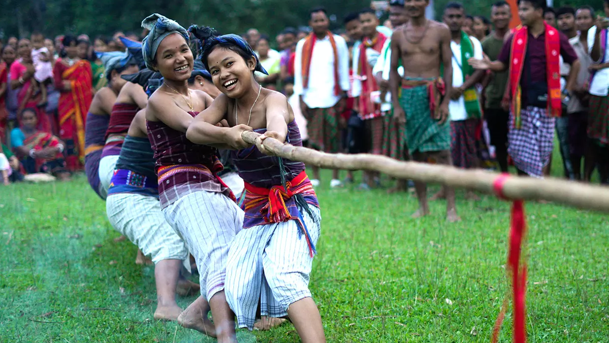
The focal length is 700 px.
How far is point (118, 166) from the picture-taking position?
192 inches

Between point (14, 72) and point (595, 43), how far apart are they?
911 centimetres

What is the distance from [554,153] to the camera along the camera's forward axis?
12229mm

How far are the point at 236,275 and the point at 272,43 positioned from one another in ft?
105

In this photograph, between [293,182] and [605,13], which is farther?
[605,13]

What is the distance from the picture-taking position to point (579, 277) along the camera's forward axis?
468 centimetres

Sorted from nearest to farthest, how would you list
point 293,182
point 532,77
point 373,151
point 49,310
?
point 293,182 → point 49,310 → point 532,77 → point 373,151

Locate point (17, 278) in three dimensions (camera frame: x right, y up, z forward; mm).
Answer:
(-2117, -788, 5230)

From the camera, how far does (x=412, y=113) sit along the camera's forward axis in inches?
280

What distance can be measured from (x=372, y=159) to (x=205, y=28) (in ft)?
5.59

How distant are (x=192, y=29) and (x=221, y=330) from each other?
169cm

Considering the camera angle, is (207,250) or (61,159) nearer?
(207,250)

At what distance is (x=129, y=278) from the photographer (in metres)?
5.25

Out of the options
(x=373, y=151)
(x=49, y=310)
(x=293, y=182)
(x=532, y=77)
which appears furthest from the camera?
(x=373, y=151)

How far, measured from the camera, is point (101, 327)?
4.19 metres

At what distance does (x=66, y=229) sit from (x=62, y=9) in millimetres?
27240

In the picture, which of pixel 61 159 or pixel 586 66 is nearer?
pixel 586 66

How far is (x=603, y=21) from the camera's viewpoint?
26.1ft

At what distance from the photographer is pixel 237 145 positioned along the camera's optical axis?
352cm

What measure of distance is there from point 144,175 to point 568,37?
678 cm

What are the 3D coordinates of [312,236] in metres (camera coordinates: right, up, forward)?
(0.04, -0.34, 3.63)

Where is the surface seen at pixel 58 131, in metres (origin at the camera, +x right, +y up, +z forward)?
(-4.22, 0.68, 12.16)

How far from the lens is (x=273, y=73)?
1153cm
